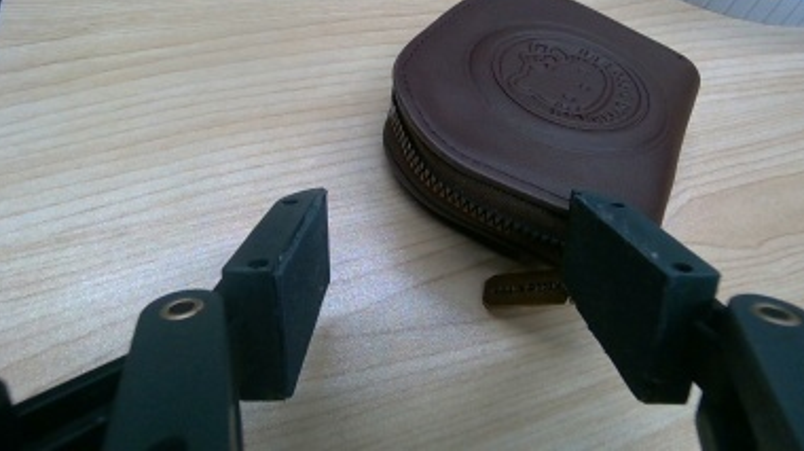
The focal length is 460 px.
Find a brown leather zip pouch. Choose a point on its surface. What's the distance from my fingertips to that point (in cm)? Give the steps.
Where the fingertips would meet: pixel (443, 227), depth: about 11.4 cm
Brown leather zip pouch: pixel (542, 98), depth: about 13.4 cm
Ahead = object depth - fingertip depth = 13.4 - 11.4 = 2.0 cm
Right of the fingertips: about 3.1 cm
Down from the fingertips: about -3.6 cm
Total distance = sqrt(ahead^2 + right^2 + down^2) = sqrt(2.0^2 + 3.1^2 + (-3.6)^2) = 5.2 cm
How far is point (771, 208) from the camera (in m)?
0.165
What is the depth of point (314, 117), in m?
0.159
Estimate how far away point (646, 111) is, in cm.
13.8
